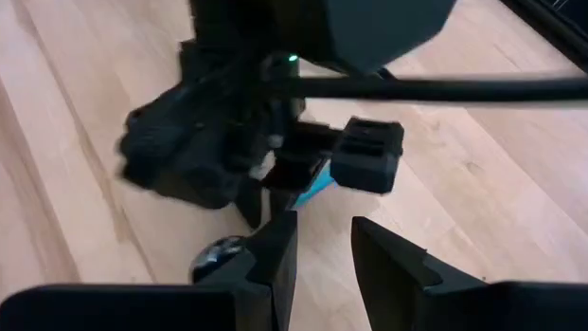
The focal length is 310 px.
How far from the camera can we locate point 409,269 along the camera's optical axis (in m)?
0.063

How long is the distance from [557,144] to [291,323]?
0.309m

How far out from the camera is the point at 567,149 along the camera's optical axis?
300 millimetres

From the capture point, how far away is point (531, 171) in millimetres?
288

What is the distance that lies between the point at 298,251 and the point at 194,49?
0.169 m

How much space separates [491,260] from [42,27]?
497 mm

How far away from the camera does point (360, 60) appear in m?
0.095

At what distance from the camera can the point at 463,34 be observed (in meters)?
0.354

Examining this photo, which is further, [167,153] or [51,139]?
[51,139]

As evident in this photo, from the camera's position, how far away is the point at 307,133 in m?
0.185

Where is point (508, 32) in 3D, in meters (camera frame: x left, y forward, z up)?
(-0.255, 0.359, 0.158)

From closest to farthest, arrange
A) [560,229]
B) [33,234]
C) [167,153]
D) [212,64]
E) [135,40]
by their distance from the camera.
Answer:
[167,153] → [212,64] → [33,234] → [560,229] → [135,40]

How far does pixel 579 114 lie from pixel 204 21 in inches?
15.14

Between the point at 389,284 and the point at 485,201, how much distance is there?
0.833ft

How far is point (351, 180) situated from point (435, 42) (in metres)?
0.272

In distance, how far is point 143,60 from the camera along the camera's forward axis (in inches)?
12.55

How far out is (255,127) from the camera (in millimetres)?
148

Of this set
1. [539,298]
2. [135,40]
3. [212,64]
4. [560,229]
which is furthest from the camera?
[135,40]

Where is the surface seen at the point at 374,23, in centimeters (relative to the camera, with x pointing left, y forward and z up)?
(-2.4, 9.0, 4.2)

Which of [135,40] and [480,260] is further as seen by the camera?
[135,40]

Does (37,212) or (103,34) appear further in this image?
(103,34)

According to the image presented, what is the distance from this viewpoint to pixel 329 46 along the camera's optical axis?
0.091 m

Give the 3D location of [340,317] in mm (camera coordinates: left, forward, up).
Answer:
(-35, 231, -116)
